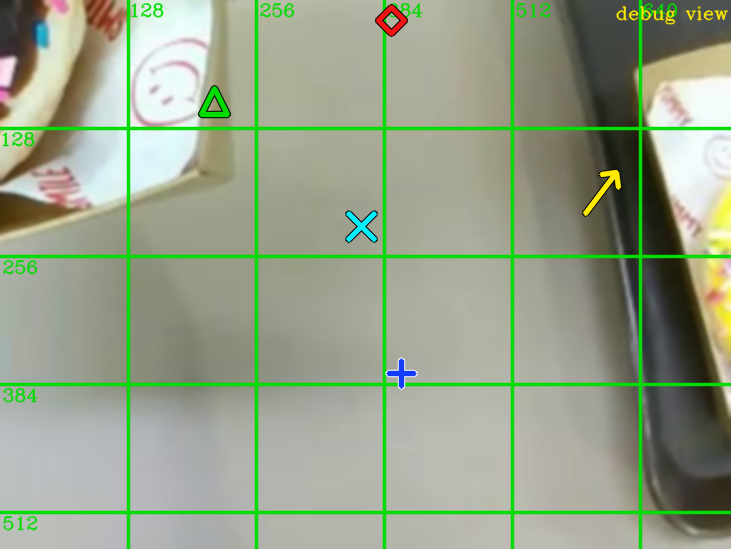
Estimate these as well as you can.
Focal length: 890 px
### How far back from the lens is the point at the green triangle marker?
13.6 centimetres

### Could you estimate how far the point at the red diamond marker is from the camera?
34.9 centimetres

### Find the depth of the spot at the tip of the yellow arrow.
33.9 centimetres

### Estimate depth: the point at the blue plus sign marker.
32.4 centimetres

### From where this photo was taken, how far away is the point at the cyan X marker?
33.3 centimetres

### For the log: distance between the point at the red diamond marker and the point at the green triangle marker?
22.9 centimetres

